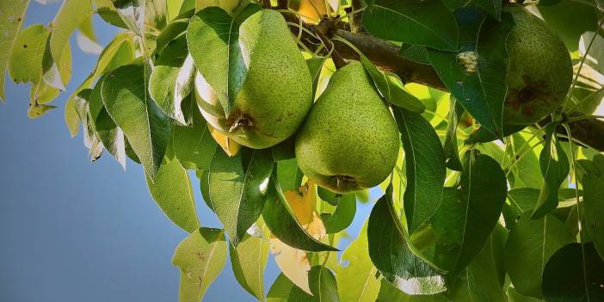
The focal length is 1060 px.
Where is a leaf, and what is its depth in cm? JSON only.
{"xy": [421, 168], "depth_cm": 69.7}
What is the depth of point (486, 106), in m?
0.64
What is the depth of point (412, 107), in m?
0.69
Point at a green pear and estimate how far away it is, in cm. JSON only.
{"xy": [264, 89], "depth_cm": 63.9}
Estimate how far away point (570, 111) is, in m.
0.78
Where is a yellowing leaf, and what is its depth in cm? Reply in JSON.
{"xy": [311, 224], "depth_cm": 76.2}
